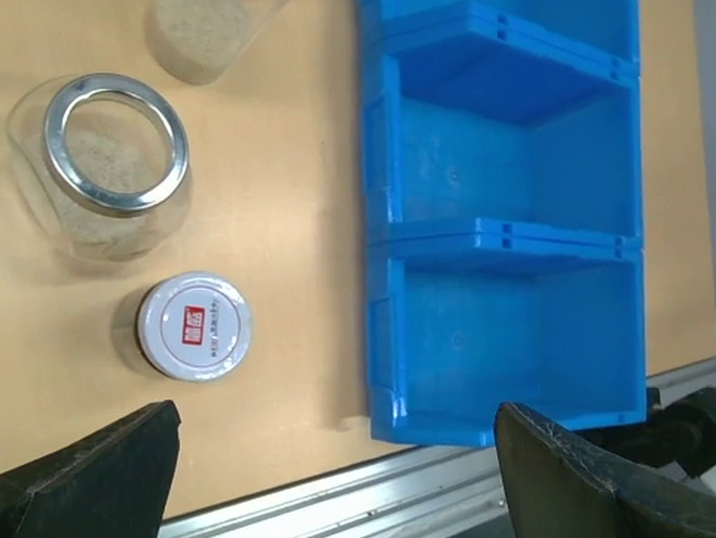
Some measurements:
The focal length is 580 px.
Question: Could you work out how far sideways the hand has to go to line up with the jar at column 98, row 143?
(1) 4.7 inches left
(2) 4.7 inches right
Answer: (1)

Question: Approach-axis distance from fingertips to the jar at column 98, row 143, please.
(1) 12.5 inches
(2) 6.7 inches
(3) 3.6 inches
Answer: (2)

